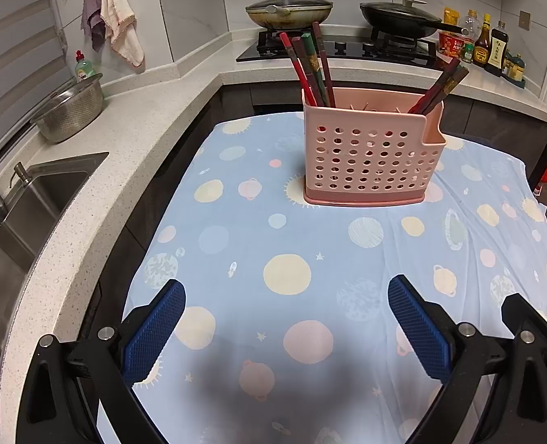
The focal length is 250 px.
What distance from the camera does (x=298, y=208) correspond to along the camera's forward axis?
34.1 centimetres

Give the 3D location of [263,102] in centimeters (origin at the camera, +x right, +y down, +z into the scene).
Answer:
(-3.2, -35.4, 68.5)

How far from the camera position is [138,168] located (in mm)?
350

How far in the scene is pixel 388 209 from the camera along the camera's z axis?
0.32 metres

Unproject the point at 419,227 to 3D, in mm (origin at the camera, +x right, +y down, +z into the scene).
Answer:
(197, 10, 299)

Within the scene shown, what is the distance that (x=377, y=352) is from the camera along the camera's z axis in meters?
0.21

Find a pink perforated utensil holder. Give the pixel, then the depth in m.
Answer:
(372, 155), 0.268 m

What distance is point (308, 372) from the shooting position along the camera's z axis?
8.26 inches

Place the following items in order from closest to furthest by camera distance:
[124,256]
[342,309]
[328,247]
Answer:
[342,309] → [328,247] → [124,256]

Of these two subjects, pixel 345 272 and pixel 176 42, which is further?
pixel 176 42

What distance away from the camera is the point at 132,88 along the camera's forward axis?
0.65 meters

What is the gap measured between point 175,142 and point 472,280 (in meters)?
0.54

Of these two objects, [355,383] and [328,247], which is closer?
[355,383]

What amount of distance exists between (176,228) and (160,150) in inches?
6.52

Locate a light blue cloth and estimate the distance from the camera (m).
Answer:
[243, 251], 0.305 m

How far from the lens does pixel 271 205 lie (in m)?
0.35

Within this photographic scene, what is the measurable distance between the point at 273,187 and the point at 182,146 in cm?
24.0

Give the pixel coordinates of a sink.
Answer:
[19,226]

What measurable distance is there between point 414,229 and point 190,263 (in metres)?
0.29

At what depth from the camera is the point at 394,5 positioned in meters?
0.57
